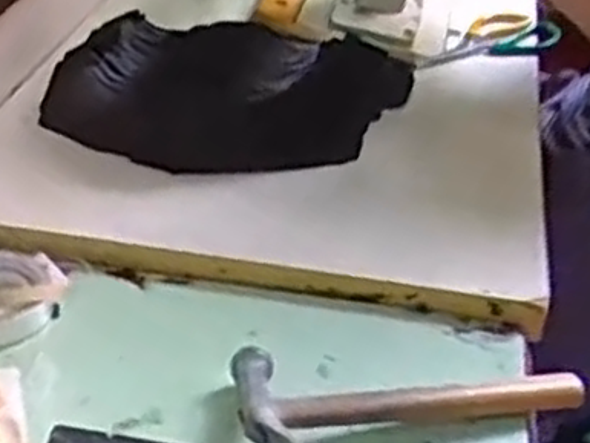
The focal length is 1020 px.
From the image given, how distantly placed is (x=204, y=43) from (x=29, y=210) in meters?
0.233

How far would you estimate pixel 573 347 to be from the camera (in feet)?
3.998

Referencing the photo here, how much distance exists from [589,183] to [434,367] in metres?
0.570

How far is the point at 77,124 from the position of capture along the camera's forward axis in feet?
3.221

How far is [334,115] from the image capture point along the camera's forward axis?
1013mm

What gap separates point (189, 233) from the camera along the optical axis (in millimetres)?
952

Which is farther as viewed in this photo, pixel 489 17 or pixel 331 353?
pixel 489 17

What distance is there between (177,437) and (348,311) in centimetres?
18.7

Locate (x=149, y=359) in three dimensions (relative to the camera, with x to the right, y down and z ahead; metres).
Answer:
(-0.107, 0.102, 0.749)

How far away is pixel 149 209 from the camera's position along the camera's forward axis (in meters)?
0.927

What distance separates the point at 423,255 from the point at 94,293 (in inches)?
13.80

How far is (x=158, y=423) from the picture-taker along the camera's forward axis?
68.7cm

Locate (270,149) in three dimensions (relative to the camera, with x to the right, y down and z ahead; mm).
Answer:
(-24, -70, 988)

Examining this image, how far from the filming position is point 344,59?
106.2cm

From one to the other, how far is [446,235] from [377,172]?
92 mm

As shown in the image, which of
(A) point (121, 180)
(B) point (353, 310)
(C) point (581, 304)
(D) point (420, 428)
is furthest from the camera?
(C) point (581, 304)

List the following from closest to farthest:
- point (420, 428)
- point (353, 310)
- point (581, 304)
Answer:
1. point (420, 428)
2. point (353, 310)
3. point (581, 304)

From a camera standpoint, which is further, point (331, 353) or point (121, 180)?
point (121, 180)

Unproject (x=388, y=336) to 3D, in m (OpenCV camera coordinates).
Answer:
(0.070, 0.087, 0.776)

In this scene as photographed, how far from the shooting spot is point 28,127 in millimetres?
972

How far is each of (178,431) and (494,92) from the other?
0.624m

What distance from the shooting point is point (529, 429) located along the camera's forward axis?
709mm

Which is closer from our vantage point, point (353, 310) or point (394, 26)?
point (353, 310)
